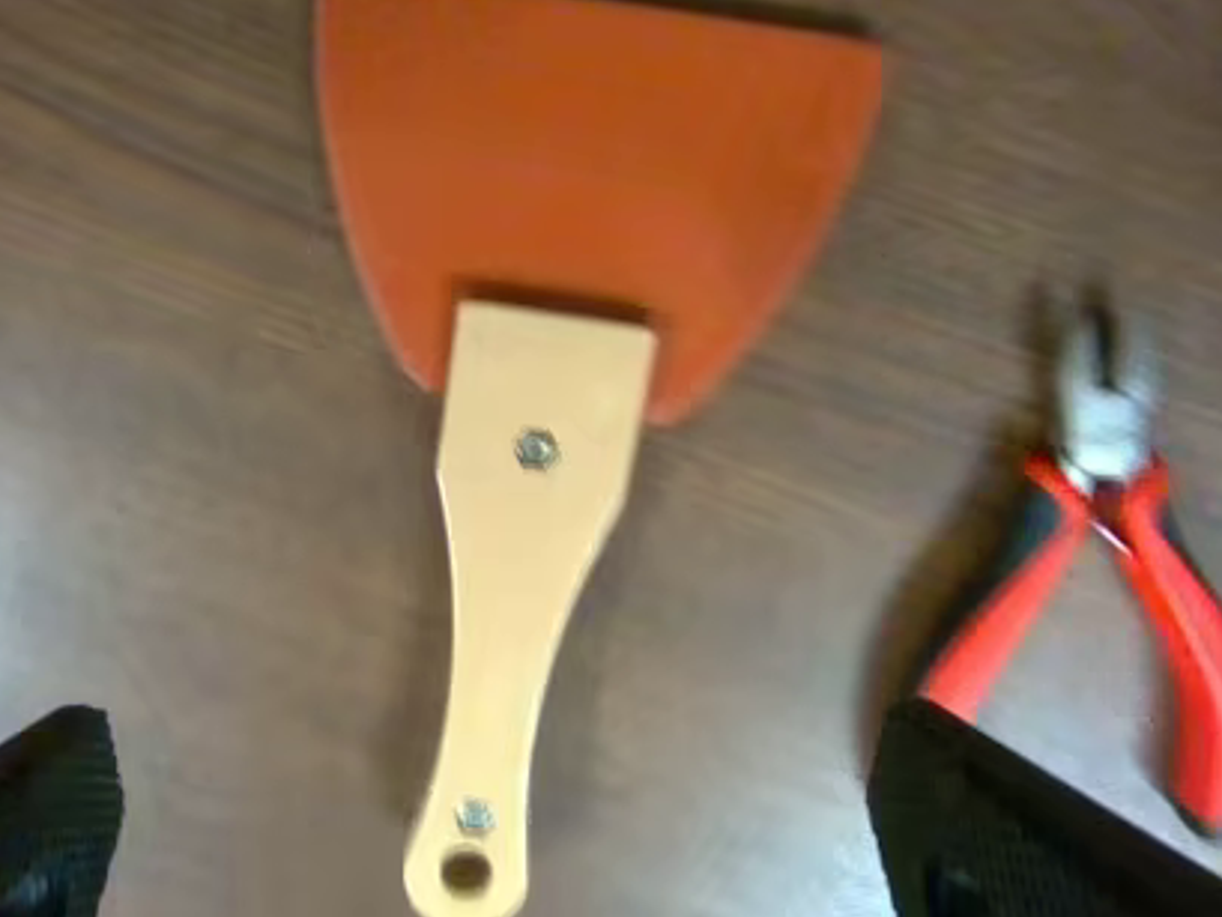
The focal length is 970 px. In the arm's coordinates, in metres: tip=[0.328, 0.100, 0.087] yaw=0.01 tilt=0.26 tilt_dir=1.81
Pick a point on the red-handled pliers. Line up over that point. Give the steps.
Red-handled pliers: at (1100, 479)
Where the gripper would land: (524, 508)
Offset right in the picture ≈ 0.105 m
Offset up in the picture ≈ 0.005 m
Picture right, in the arm's axes = (cos(yaw), sin(yaw)) = (cos(0.01), sin(0.01)) = (1.000, 0.010)
Picture up, in the arm's axes = (-sin(yaw), cos(yaw)) = (-0.010, 1.000)
Move = offset right × picture right + offset up × picture up = 0.105 × (1.000, 0.010) + 0.005 × (-0.010, 1.000) = (0.105, 0.006) m
Target = tip + move = (0.328, 0.100) + (0.105, 0.006) = (0.433, 0.106) m
Distance to move = √(0.105² + 0.006²) = 0.105 m
Lined up before moving (within 0.02 m)? 0.105 ≥ 0.02, so no
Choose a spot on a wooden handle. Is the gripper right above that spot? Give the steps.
Wooden handle: at (548, 377)
Where the gripper would land: (524, 508)
Offset right in the picture ≈ 0.004 m
Offset up in the picture ≈ 0.024 m
Picture right, in the arm's axes = (cos(yaw), sin(yaw)) = (cos(0.01), sin(0.01)) = (1.000, 0.010)
Picture up, in the arm's axes = (-sin(yaw), cos(yaw)) = (-0.010, 1.000)
Move = offset right × picture right + offset up × picture up = 0.004 × (1.000, 0.010) + 0.024 × (-0.010, 1.000) = (0.004, 0.024) m
Target = tip + move = (0.328, 0.100) + (0.004, 0.024) = (0.332, 0.124) m
Distance to move = √(0.004² + 0.024²) = 0.024 m
Lined up (within 0.02 m)? 0.024 ≥ 0.02, so no
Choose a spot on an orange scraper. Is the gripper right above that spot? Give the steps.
Orange scraper: at (596, 150)
Where the gripper would land: (524, 508)
Offset right in the picture ≈ 0.012 m
Offset up in the picture ≈ 0.062 m
Picture right, in the arm's axes = (cos(yaw), sin(yaw)) = (cos(0.01), sin(0.01)) = (1.000, 0.010)
Picture up, in the arm's axes = (-sin(yaw), cos(yaw)) = (-0.010, 1.000)
Move = offset right × picture right + offset up × picture up = 0.012 × (1.000, 0.010) + 0.062 × (-0.010, 1.000) = (0.011, 0.062) m
Target = tip + move = (0.328, 0.100) + (0.011, 0.062) = (0.339, 0.162) m
Distance to move = √(0.011² + 0.062²) = 0.063 m
Lined up (within 0.02 m)? 0.063 ≥ 0.02, so no
